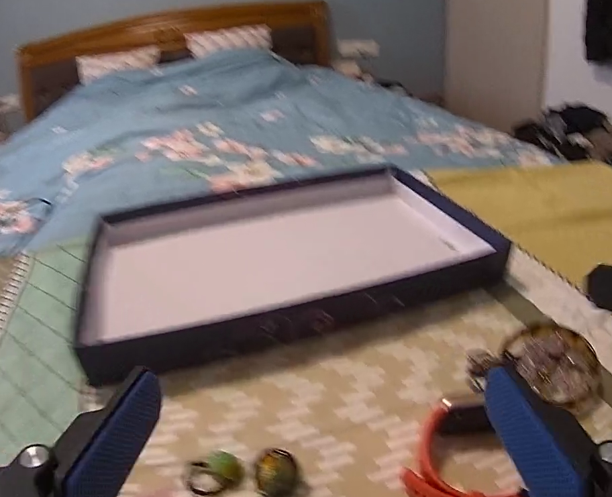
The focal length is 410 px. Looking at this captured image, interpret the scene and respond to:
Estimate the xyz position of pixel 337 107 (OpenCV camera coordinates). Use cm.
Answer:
(9.9, -45.0, 126.5)

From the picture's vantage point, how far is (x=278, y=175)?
673 millimetres

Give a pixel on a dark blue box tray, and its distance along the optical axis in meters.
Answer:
(459, 227), 0.345 meters

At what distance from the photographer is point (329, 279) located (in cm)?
29.6

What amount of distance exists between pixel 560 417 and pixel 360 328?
178 millimetres

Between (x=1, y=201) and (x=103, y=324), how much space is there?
2.691 ft

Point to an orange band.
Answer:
(452, 481)

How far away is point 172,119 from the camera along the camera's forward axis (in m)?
1.01

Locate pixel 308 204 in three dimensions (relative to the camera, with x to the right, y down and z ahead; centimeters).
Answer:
(0.2, -4.2, 40.0)

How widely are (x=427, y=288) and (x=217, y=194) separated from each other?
0.21 metres

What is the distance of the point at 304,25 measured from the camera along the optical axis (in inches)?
83.26

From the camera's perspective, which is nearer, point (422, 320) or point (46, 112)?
point (422, 320)

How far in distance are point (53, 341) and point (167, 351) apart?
0.10 meters

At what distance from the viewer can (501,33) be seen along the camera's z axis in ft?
6.32

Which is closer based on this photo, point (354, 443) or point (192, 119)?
point (354, 443)

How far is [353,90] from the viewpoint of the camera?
1486mm

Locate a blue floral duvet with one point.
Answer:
(251, 123)

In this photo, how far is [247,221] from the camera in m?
0.38

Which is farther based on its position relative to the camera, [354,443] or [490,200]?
[490,200]

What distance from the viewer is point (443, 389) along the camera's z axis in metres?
0.20
